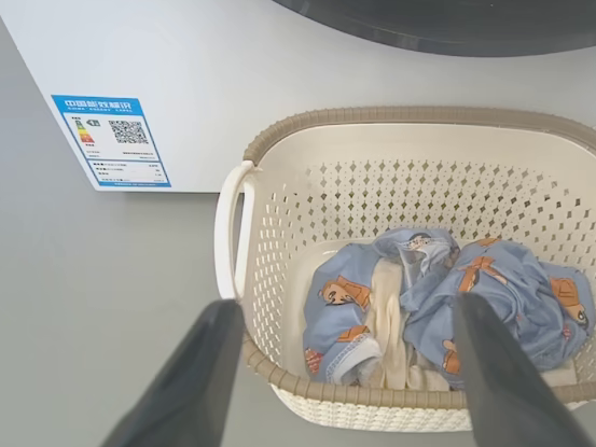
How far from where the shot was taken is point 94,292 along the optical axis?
1.563 ft

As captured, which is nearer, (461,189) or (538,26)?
(538,26)

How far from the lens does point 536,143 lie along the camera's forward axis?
0.401 meters

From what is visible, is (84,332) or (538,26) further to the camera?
(84,332)

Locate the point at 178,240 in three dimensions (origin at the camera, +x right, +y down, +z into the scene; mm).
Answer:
(-106, 17, 498)

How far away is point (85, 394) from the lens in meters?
0.430

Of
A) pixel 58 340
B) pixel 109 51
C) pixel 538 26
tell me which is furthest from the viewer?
pixel 58 340

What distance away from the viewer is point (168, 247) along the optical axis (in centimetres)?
49.5

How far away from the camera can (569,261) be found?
0.415 m

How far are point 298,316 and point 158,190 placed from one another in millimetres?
188

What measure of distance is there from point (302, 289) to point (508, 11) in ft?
0.829

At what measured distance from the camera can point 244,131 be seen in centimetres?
43.5

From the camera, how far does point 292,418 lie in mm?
411

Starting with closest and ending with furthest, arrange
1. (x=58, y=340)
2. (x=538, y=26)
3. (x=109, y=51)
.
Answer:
(x=538, y=26) < (x=109, y=51) < (x=58, y=340)

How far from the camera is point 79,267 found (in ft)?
1.604

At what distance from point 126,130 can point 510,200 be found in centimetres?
32.0

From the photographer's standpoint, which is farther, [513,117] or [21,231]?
[21,231]

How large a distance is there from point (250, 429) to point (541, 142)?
0.311 metres

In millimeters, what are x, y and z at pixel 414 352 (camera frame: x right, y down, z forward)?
(81, 91, 367)

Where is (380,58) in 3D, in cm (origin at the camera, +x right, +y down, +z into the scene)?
(5.8, -11.4, 36.9)

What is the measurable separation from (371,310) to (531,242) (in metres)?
0.167

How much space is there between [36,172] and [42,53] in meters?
0.194

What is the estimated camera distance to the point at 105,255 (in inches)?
19.46
